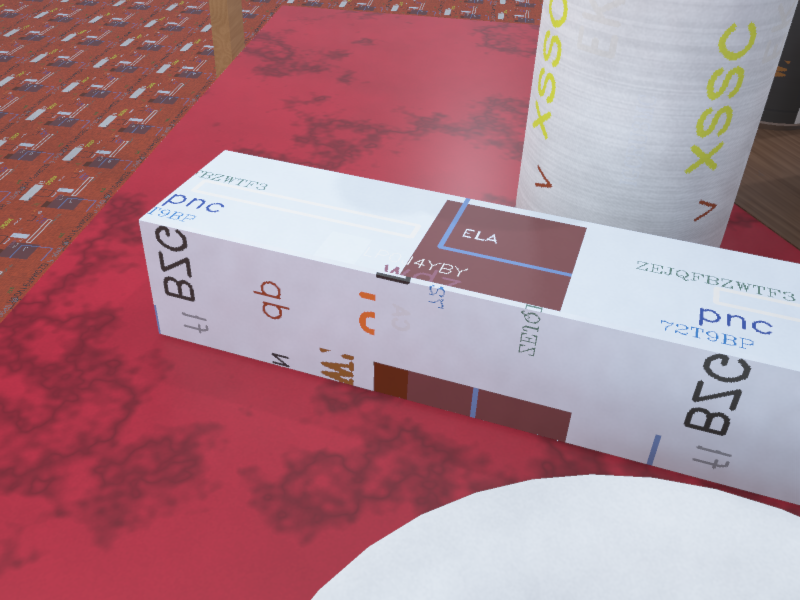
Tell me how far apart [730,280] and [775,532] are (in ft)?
0.195

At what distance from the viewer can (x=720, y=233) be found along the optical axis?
0.243 metres

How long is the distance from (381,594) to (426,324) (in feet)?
0.219

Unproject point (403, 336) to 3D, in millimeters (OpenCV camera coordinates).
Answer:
(1, 9, 198)

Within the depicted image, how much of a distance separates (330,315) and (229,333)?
0.033 metres

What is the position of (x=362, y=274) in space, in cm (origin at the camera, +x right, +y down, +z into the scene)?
(-0.9, -0.6, 19.2)

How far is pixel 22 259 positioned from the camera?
1.743 m

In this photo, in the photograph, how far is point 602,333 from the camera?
0.584ft

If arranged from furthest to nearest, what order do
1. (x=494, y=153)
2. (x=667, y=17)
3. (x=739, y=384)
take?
1. (x=494, y=153)
2. (x=667, y=17)
3. (x=739, y=384)

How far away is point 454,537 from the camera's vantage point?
0.522ft

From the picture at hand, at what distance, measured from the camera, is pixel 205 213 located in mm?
209

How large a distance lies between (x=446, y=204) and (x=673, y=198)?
64mm

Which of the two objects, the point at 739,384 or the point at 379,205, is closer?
the point at 739,384

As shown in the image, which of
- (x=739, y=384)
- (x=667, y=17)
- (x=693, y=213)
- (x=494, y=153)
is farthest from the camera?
(x=494, y=153)

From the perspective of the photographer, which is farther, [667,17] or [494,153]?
[494,153]

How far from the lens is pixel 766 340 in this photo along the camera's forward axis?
0.174 m

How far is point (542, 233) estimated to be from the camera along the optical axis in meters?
0.207

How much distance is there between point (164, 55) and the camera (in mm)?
2787

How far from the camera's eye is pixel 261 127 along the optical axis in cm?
34.5

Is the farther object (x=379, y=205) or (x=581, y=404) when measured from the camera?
(x=379, y=205)

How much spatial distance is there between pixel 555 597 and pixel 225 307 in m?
0.111

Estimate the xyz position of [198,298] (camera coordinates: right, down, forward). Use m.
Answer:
(-0.054, 0.000, 0.215)

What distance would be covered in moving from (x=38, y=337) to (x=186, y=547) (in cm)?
8.9
